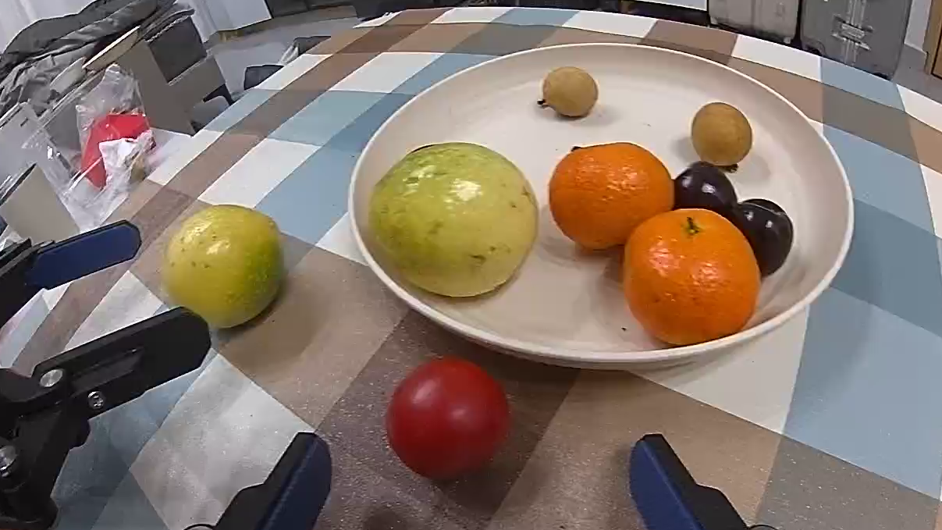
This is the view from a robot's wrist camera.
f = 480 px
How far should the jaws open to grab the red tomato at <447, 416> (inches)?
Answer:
1.3
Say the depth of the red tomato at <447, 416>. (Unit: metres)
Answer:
0.124
